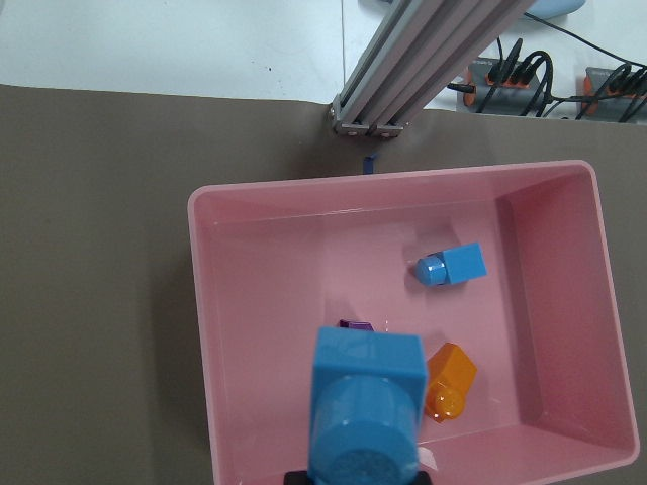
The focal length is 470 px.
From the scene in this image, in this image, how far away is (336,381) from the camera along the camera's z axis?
0.490ft

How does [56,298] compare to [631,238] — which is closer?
[56,298]

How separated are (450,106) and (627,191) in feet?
0.73

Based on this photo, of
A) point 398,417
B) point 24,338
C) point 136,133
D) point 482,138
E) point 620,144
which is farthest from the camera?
point 620,144

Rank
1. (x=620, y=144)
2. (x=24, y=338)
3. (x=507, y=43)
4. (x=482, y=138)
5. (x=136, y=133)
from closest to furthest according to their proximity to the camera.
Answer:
1. (x=24, y=338)
2. (x=136, y=133)
3. (x=482, y=138)
4. (x=620, y=144)
5. (x=507, y=43)

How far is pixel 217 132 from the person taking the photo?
0.43 meters

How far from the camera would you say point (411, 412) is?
142 mm

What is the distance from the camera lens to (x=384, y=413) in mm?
135

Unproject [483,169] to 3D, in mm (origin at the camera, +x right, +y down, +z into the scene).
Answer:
(124, -59, 365)

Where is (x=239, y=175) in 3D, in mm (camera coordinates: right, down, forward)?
(-77, -63, 426)

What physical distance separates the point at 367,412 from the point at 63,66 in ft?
1.76

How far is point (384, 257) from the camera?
1.461 ft

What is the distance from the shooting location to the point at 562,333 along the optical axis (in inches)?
16.97

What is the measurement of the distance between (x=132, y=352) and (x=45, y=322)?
72 millimetres

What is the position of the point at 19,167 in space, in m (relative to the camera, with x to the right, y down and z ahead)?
(-0.253, -0.065, 0.390)

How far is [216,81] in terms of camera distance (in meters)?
0.54

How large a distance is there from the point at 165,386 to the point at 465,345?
27.6 centimetres

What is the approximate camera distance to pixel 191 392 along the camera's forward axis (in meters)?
0.40

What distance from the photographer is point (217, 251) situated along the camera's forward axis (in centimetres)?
41.3

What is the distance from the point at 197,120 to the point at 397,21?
20.9 cm

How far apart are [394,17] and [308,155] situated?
16.8 cm

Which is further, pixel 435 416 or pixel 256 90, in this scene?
pixel 256 90

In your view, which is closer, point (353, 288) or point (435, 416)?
point (435, 416)
